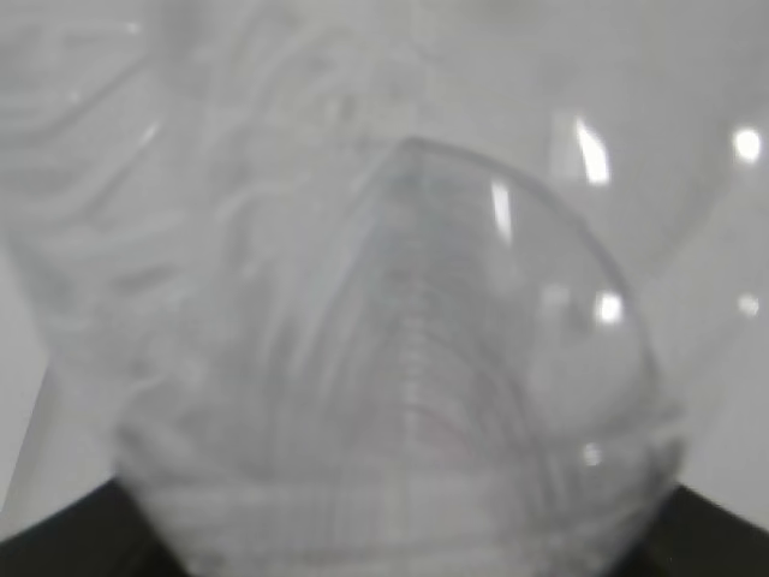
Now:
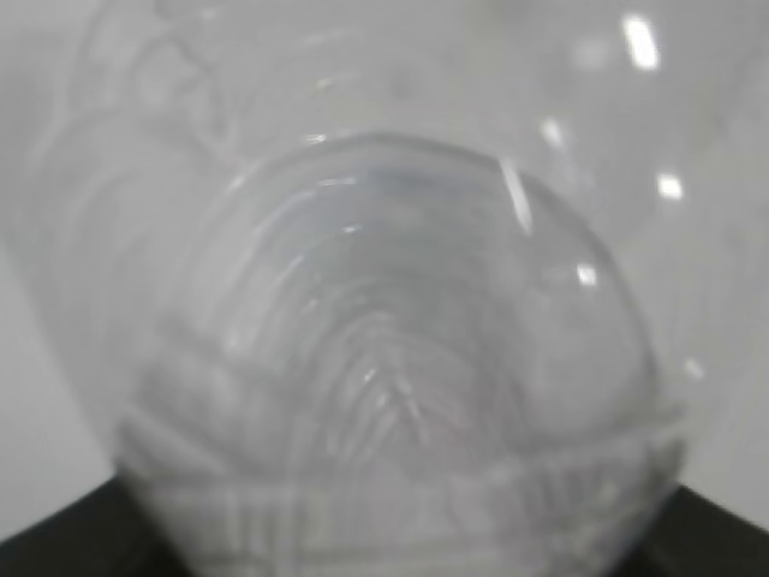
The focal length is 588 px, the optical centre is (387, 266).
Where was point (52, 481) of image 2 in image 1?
out of view
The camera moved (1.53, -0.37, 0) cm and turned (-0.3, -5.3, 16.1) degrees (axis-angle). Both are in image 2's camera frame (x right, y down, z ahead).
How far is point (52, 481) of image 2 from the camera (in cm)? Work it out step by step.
Same point in image 1: out of view, so can't triangulate
Depth ≈ 35.1 cm
